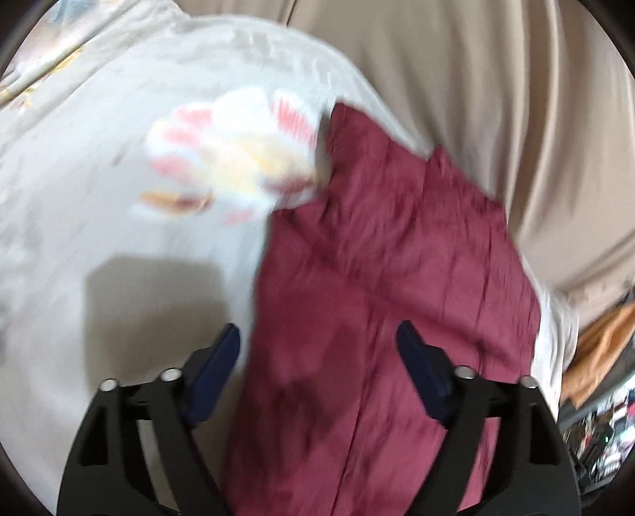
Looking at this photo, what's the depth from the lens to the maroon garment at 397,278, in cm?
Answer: 21.2
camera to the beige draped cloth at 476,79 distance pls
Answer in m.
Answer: 0.243
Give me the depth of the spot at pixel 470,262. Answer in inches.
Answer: 11.3
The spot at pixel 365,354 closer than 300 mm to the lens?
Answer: Yep.
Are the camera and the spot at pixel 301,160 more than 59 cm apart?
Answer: Nope.
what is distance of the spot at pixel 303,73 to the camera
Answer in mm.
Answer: 280
